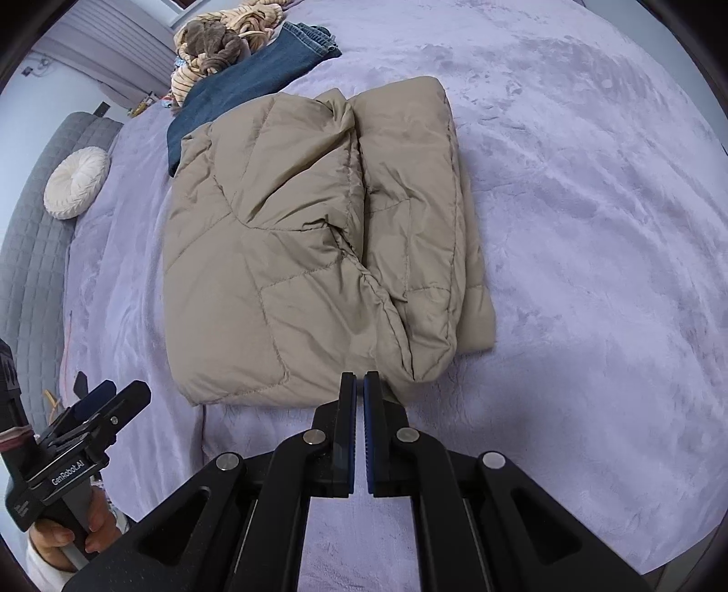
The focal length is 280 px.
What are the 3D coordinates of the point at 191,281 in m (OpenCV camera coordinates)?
(-0.122, -0.022, 0.182)

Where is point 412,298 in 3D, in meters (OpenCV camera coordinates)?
(0.027, -0.006, 0.132)

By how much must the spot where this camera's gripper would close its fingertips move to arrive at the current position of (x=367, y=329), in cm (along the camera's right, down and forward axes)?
(0.5, -2.7, 1.0)

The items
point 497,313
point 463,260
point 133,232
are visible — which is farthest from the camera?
point 133,232

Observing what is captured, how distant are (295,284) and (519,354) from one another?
16.5 centimetres

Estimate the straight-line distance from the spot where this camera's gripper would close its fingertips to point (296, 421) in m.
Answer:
0.148

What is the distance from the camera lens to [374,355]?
0.439 feet

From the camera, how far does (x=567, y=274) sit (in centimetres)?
17.9

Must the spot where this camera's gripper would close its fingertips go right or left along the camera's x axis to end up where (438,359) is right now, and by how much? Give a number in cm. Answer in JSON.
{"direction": "right", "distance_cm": 3.6}

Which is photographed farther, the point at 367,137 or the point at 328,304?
the point at 367,137

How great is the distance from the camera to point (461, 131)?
0.234 meters

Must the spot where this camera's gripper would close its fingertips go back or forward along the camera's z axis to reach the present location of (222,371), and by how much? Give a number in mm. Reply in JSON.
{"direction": "forward", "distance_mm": 25}

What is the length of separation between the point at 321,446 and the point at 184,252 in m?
0.204

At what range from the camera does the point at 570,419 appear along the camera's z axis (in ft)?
0.505

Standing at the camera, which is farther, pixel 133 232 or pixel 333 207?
pixel 133 232

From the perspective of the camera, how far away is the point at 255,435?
0.265 metres

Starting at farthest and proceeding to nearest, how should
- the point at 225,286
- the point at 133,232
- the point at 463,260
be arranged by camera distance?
the point at 133,232 > the point at 225,286 > the point at 463,260

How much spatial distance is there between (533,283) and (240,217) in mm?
224

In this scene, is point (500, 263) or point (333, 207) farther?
point (500, 263)

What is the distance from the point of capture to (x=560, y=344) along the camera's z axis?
0.170m

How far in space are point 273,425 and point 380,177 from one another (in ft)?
0.793

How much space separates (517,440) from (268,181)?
0.259m

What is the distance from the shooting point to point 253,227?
0.539ft

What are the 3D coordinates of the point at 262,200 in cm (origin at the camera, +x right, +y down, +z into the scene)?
(-6.2, -7.3, 16.9)

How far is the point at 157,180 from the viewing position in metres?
0.475

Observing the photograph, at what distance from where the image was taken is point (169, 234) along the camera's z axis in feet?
0.727
